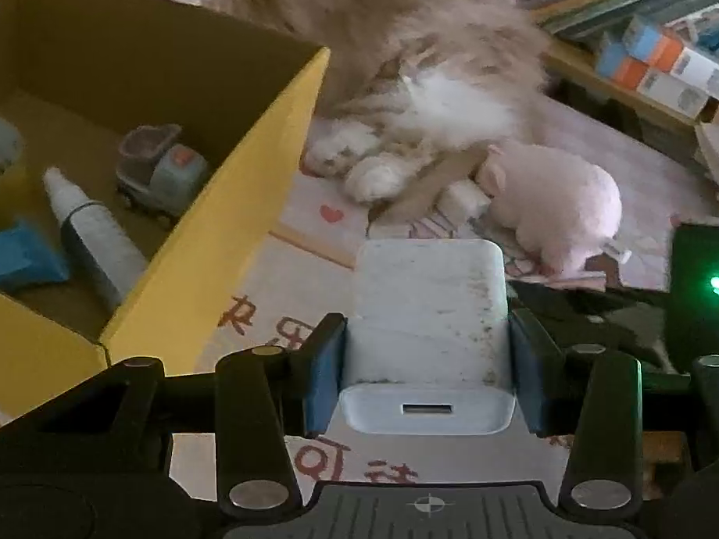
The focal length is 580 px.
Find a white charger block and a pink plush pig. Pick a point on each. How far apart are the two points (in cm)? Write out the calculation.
White charger block: at (428, 325), depth ≈ 12.7 cm
Pink plush pig: at (563, 205), depth ≈ 39.5 cm
Gap across the image ≈ 9.2 cm
Depth gap = 39.5 - 12.7 = 26.8 cm
Distance = sqrt(gap across the image^2 + depth gap^2) = sqrt(9.2^2 + 26.8^2) = 28.3 cm
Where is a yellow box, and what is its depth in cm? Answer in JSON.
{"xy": [20, 36], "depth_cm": 32.8}
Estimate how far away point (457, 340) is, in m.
0.12
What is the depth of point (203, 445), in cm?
23.3
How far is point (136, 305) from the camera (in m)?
0.15
